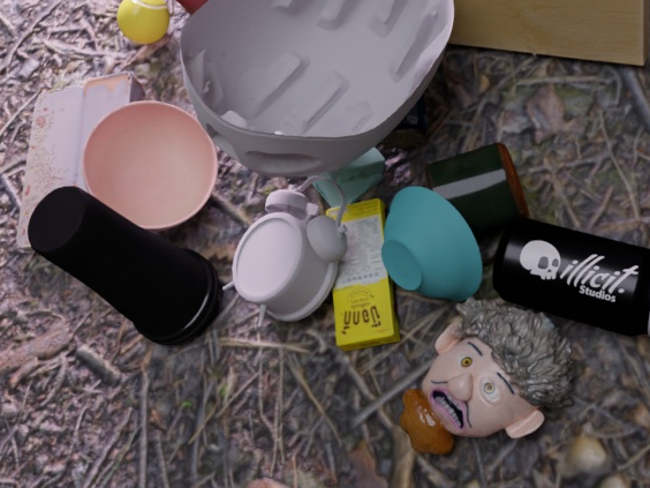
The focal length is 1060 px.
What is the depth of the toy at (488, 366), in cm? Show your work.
Edges: (406, 392), (571, 390)
Real size ≈ 15.1 cm
Size in the image = √((571 − 406)² + (392 − 390)²) = 165 px
Depth = focal length × real size / size in the image = 1060 × 15.1 / 165 = 97.0 cm
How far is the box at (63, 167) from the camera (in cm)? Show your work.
Edges: (129, 73), (20, 246)
Real size ≈ 24.6 cm
Size in the image = √((129 − 20)² + (246 − 73)²) = 204 px
Depth = focal length × real size / size in the image = 1060 × 24.6 / 204 = 127.8 cm
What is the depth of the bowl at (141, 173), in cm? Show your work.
Edges: (82, 165), (218, 165)
Real size ≈ 15.3 cm
Size in the image = 218 − 82 = 136 px
Depth = focal length × real size / size in the image = 1060 × 15.3 / 136 = 119.2 cm
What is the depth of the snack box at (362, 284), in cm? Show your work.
Edges: (351, 203), (370, 347)
Real size ≈ 14.7 cm
Size in the image = √((370 − 351)² + (347 − 203)²) = 145 px
Depth = focal length × real size / size in the image = 1060 × 14.7 / 145 = 107.5 cm
